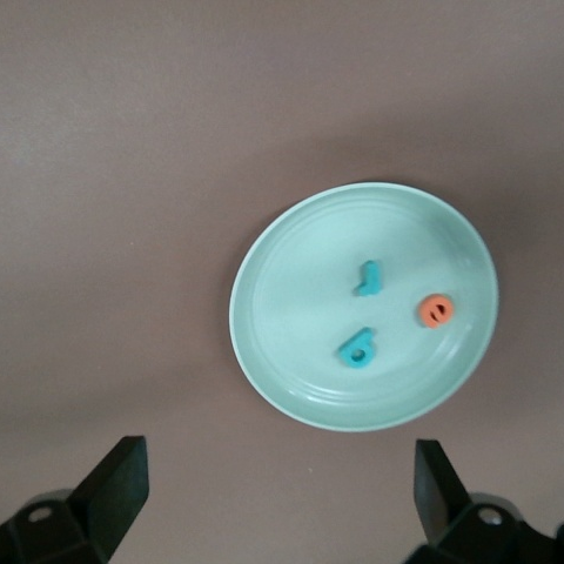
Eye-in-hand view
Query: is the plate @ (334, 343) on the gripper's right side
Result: Yes.
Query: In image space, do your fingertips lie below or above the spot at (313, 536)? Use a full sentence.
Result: In the image, the fingertips are above the spot at (313, 536).
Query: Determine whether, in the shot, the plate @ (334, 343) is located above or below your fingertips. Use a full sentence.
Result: In the shot, the plate @ (334, 343) is above the fingertips.
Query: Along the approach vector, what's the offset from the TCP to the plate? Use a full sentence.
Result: Depth-wise, along the approach, the plate lies in front of the fingers by 19.6 cm.
